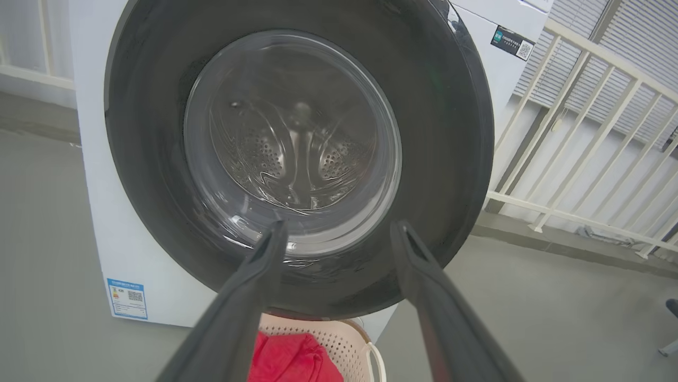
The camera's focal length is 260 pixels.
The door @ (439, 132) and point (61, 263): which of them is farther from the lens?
Point (61, 263)
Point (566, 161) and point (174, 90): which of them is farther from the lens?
Point (566, 161)
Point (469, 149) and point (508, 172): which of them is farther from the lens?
Point (508, 172)
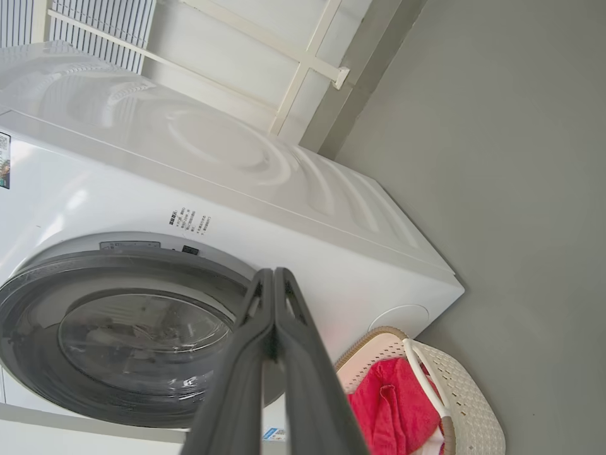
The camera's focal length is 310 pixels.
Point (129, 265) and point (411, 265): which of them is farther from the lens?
Point (411, 265)
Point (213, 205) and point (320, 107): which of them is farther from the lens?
Point (320, 107)
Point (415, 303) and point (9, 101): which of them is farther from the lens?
Point (415, 303)
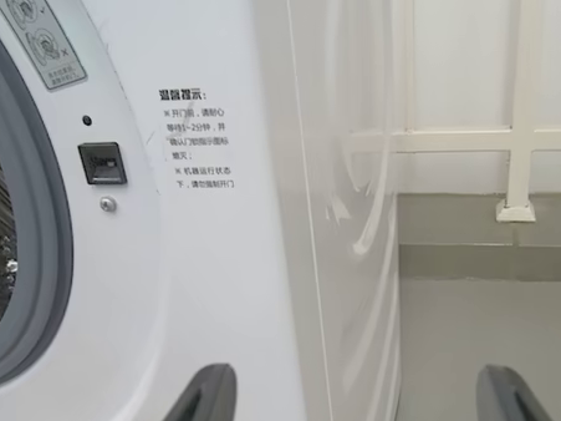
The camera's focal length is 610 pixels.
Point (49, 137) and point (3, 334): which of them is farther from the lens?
Point (3, 334)
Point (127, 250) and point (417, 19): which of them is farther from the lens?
Point (417, 19)
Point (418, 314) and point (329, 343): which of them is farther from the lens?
Point (418, 314)
